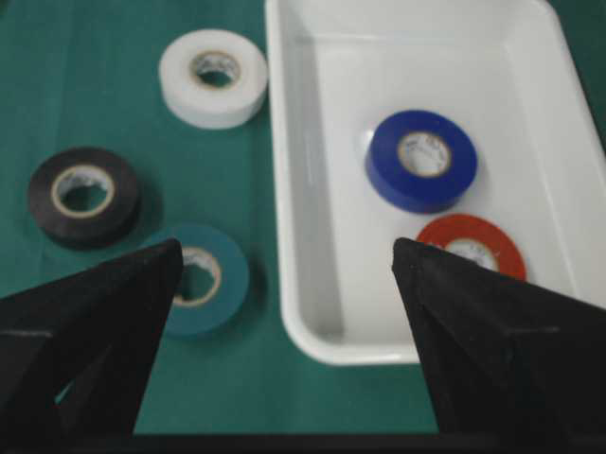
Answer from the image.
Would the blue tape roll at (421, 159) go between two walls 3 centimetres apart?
No.
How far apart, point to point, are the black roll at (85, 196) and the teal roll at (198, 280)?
Approximately 9.3 centimetres.
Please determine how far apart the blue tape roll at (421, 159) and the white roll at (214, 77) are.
About 16.3 centimetres, straight-line.
